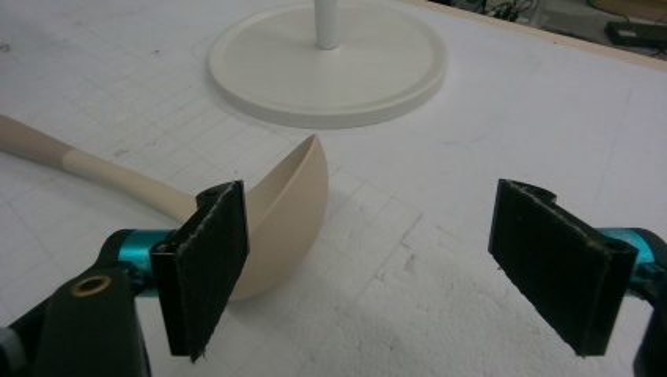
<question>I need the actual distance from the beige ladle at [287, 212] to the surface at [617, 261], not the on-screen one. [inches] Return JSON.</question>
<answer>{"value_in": 3.2}</answer>
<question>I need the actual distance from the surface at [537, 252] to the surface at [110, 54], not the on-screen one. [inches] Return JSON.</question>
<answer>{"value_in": 15.2}</answer>
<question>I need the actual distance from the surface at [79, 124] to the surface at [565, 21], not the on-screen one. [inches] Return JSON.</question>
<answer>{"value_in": 90.1}</answer>
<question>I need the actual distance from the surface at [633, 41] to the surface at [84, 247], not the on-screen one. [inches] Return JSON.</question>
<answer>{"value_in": 89.0}</answer>
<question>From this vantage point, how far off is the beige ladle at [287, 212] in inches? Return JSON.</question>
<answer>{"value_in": 4.3}</answer>
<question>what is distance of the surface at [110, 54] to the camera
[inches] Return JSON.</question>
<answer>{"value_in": 12.8}</answer>
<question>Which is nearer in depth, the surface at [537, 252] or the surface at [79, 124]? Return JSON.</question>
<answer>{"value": "surface at [537, 252]"}</answer>
